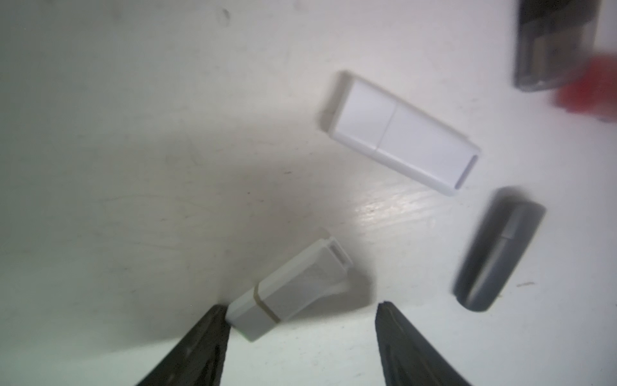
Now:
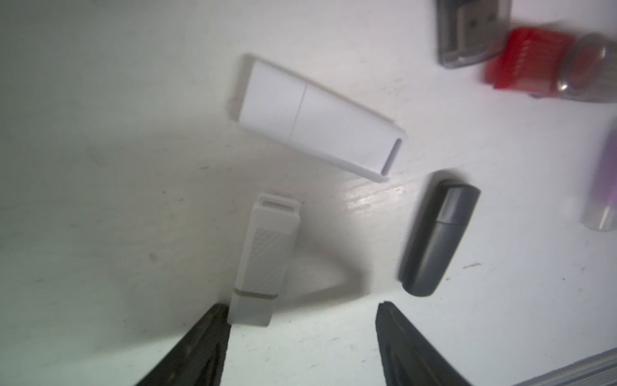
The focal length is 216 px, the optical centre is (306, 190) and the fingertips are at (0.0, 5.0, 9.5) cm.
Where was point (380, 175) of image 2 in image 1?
[453, 189]
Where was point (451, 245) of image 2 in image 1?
[512, 261]
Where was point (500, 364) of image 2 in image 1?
out of view
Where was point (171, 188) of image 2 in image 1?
[255, 190]
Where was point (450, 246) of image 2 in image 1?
[510, 262]
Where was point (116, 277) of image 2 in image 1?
[191, 271]
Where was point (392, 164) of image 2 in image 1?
[466, 179]
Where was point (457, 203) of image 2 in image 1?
[522, 220]
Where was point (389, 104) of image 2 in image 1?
[464, 121]
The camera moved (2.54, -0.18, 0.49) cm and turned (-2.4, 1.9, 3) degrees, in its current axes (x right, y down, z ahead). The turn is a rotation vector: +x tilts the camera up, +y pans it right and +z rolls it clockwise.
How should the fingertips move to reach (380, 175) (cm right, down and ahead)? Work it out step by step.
In image 1: (453, 189)
Lens distortion: small
Without the rotation = (453, 189) rotated by (2.4, -1.9, -3) degrees = (443, 173)
Shift in x = 443 - 380 = 63 px
Pixels from centre = 443 - 306 = 137 px
Depth = (focal length * move right - pixels from centre * move ahead) / shift = (216 * 2.54 - 137 * 0.49) / 63 = (548.64 - 67.13) / 63 = 481.51 / 63 = 7.6 cm
Right of the camera = (x - centre x) * depth / focal length = (380 - 306) * 7.6 / 216 = 2.6 cm
Down from the camera = (y - centre y) * depth / focal length = (175 - 190) * 7.6 / 216 = -0.5 cm
Offset = (right, down, depth) - fingertips = (2.6, -0.5, 7.6) - (0.0, 5.0, 9.5) = (2.6, -5.5, -1.9) cm
Between the fingers? no
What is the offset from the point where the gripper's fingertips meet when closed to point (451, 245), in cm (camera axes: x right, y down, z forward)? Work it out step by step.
In image 1: (512, 261)
Lens distortion: small
Without the rotation = (512, 261) rotated by (2.4, -1.9, -3) degrees = (500, 239)
Shift in x = 500 - 451 = 49 px
Pixels from centre = 500 - 306 = 194 px
Depth = (focal length * move right - pixels from centre * move ahead) / shift = (216 * 2.54 - 194 * 0.49) / 49 = (548.64 - 95.06) / 49 = 453.58 / 49 = 9.3 cm
Right of the camera ~ 6.3 cm
Down from the camera ~ 2.2 cm
Offset = (right, down, depth) - fingertips = (6.3, 2.2, 9.3) - (0.0, 5.0, 9.5) = (6.3, -2.8, -0.2) cm
Between the fingers? no
